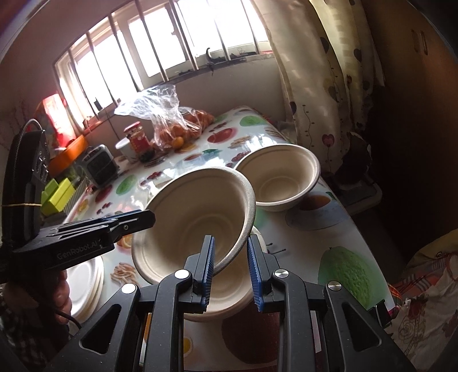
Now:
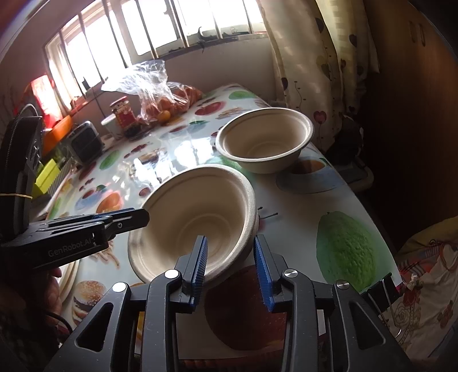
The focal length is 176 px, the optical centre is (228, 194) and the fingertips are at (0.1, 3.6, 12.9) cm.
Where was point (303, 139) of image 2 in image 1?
[310, 179]
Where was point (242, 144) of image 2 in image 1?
[255, 178]
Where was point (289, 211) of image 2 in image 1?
[296, 247]
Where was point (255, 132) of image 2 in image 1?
[267, 167]
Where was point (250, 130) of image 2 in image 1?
[263, 165]
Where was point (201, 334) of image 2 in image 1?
[217, 350]
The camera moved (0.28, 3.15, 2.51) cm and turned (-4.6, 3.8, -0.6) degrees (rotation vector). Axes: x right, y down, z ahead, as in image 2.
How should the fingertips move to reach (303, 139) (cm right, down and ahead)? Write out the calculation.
Match in image 1: (310, 179)
Lens distortion: too large to triangulate
Depth by eye ≈ 20.8 cm
Right of the camera ≈ 9.7 cm
Down from the camera ≈ -7.1 cm
Offset = (right, down, depth) − fingertips = (9.7, -7.1, 20.8) − (0.1, 3.6, 12.9) = (9.6, -10.7, 7.9) cm
Would closing now pinch that exact spot? no
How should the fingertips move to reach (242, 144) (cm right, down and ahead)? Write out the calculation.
Match in image 1: (255, 178)
Lens distortion: too large to triangulate
Depth by eye ≈ 26.1 cm
Right of the camera ≈ 2.0 cm
Down from the camera ≈ -7.7 cm
Offset = (right, down, depth) − fingertips = (2.0, -7.7, 26.1) − (0.1, 3.6, 12.9) = (1.9, -11.3, 13.2) cm
Would closing now pinch that exact spot? no
